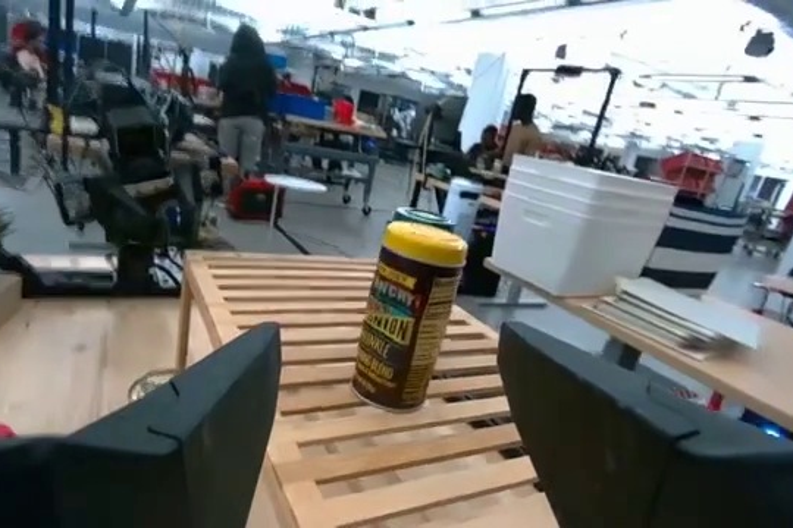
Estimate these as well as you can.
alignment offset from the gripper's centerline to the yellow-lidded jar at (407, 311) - right 2.5 centimetres, down 6.3 centimetres
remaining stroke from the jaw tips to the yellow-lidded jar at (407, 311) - 14.5 centimetres
